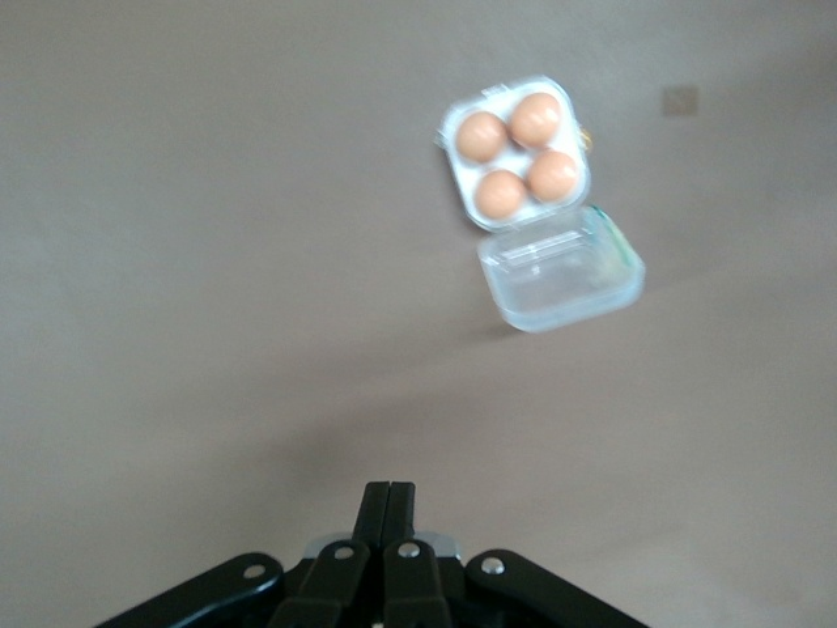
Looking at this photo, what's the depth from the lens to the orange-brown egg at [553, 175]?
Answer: 38.8 cm
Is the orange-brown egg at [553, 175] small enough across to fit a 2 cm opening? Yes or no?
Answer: No
